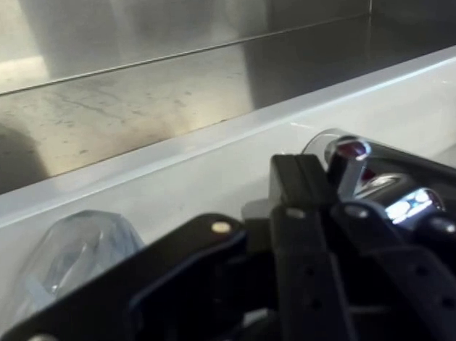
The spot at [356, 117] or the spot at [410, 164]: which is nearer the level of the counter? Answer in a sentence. The spot at [356, 117] is lower.
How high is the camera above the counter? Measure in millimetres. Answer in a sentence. It's 172 mm up.
